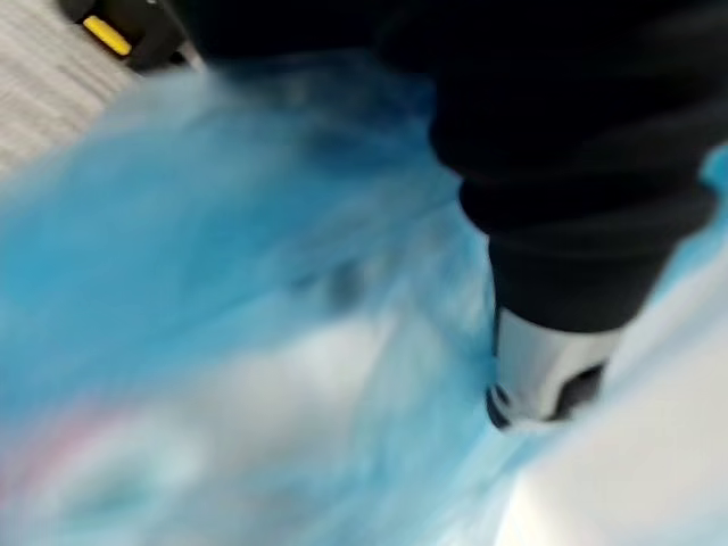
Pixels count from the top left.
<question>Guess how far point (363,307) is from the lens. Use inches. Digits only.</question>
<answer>8</answer>
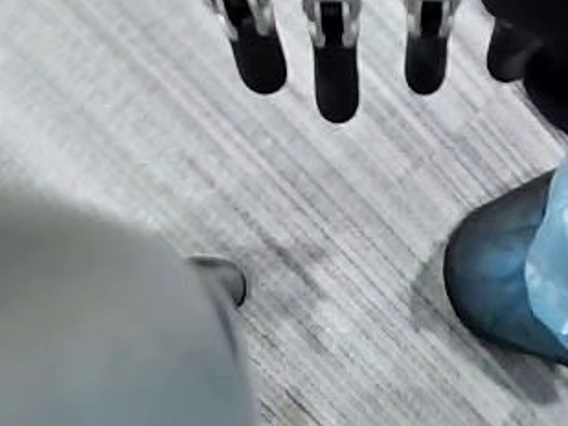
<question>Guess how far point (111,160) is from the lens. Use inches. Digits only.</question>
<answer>22</answer>
